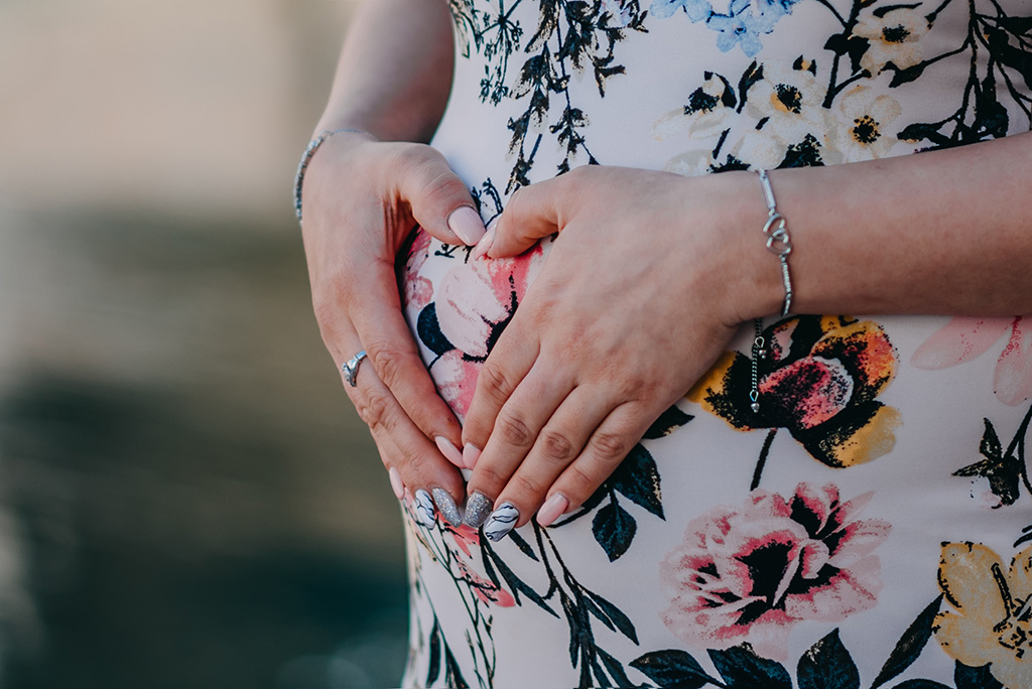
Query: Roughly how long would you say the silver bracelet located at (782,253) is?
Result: 9.0 centimetres
